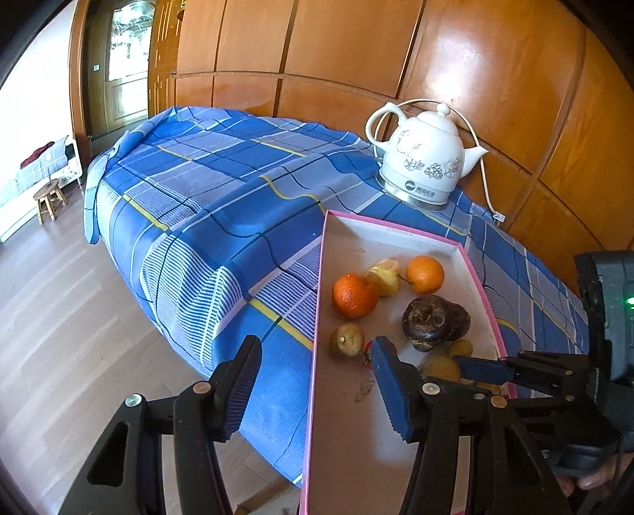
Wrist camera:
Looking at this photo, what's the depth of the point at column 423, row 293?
23.1 cm
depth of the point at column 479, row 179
45.4 cm
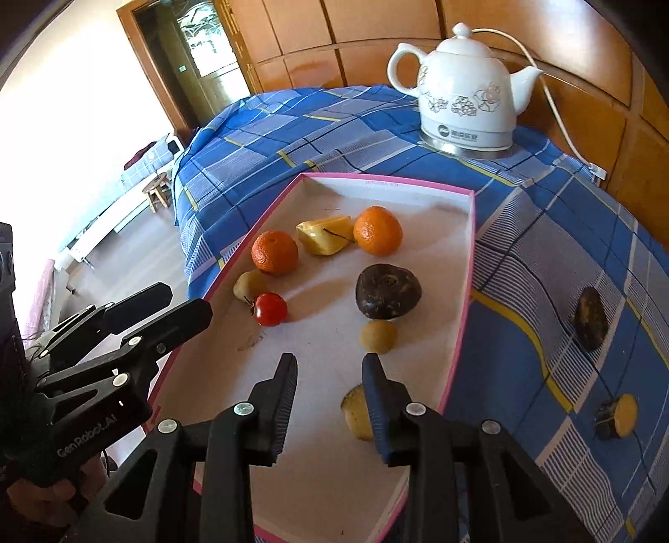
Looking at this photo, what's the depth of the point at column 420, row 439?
6.4 cm
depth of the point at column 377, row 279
17.2 cm
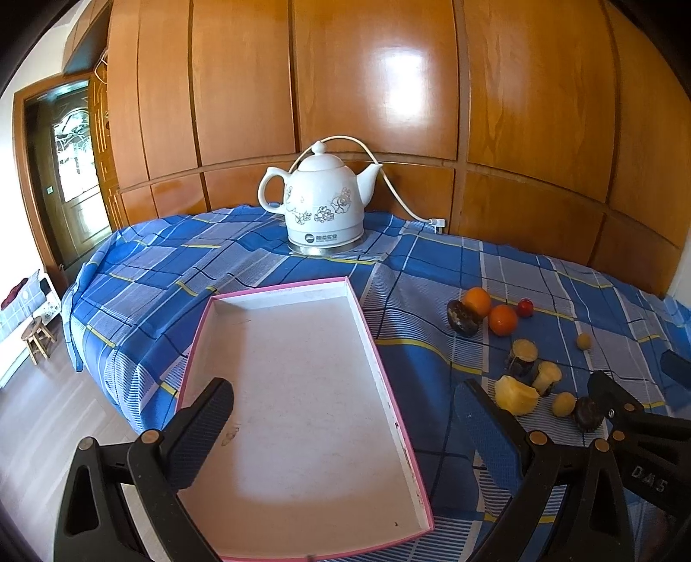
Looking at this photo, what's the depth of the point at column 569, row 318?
30.6 cm
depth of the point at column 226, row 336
30.3 cm
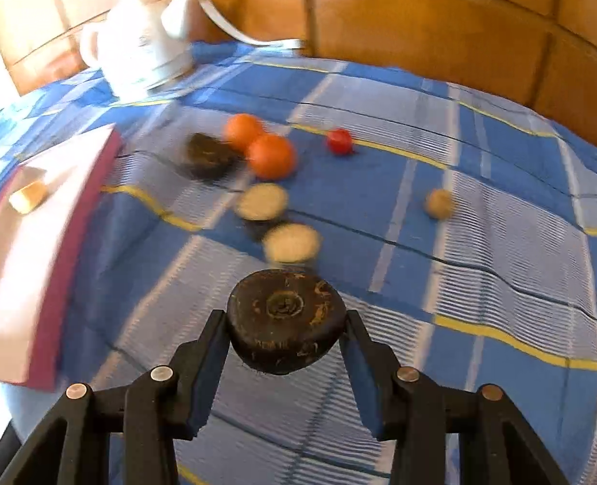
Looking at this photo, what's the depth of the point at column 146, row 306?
18.1 cm
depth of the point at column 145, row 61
33.9 cm
